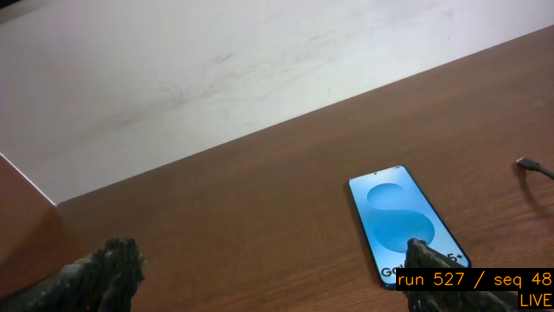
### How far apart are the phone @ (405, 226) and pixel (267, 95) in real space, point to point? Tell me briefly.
0.404 m

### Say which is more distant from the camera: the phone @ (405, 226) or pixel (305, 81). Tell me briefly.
The farther one is pixel (305, 81).

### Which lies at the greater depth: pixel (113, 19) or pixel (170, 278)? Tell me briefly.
The more distant is pixel (113, 19).

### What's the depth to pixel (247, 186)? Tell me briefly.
That's 0.461 m.

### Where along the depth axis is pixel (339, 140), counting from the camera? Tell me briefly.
That's 0.482 m.

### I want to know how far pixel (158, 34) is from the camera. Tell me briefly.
Pixel (158, 34) sits about 0.526 m away.

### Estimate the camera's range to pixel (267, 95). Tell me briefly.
Pixel (267, 95) sits about 0.600 m away.

